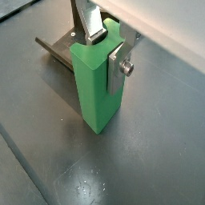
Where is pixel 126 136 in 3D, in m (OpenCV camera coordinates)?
(0.040, 0.038, 0.187)

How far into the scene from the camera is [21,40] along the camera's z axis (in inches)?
11.45

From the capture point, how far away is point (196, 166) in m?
0.168

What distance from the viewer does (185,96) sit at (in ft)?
0.716

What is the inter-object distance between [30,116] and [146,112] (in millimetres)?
189

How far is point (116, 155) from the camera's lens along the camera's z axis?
6.89 inches

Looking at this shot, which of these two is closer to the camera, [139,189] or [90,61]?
[90,61]

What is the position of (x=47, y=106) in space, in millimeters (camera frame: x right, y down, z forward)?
(-89, 6, 211)

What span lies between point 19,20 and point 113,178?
37.0cm

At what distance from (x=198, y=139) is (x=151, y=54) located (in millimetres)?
148

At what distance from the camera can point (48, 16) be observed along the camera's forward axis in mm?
335

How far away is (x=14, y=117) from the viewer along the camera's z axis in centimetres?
20.3

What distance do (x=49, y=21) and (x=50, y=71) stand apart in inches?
5.48

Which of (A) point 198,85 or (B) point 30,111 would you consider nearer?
(B) point 30,111

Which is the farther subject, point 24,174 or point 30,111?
point 30,111

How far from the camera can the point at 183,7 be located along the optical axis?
0.057 m

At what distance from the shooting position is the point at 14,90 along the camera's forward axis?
226 millimetres
